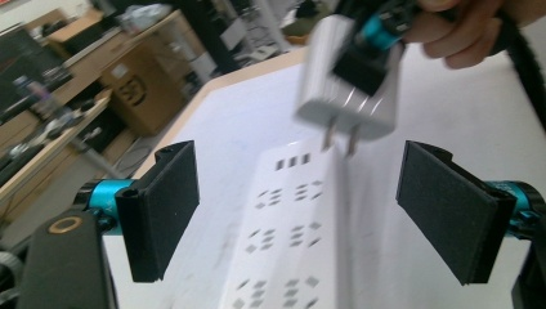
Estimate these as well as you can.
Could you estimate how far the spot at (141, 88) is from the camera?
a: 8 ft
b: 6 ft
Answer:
a
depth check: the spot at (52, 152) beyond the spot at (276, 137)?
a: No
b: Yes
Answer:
b
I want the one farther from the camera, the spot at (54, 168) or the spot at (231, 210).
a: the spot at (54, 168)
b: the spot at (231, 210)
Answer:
a
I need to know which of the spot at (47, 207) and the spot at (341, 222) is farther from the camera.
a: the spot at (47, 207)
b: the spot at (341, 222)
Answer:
a
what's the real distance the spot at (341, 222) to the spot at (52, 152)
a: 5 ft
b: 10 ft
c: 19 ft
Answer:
a
